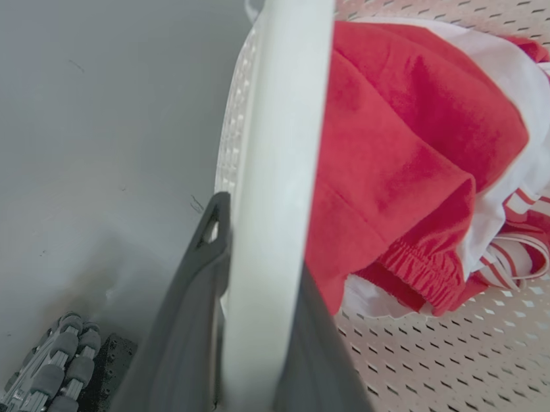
> What depth does the camera see the spot at pixel x=491, y=298 at?
A) 23.8 cm
B) 37.2 cm
A
> Tell me the distance from the camera to the spot at pixel x=537, y=292.
A) 13.3 cm
B) 23.3 cm
C) 40.9 cm
D) 7.6 cm
B
> Depth-wise, the spot at pixel x=436, y=73 or the spot at pixel x=502, y=255: which comes first?
A) the spot at pixel x=502, y=255
B) the spot at pixel x=436, y=73
B
> What depth would a depth sensor at the camera report for the spot at pixel x=378, y=36?
A) 26.3 cm
B) 14.5 cm
C) 8.0 cm
B
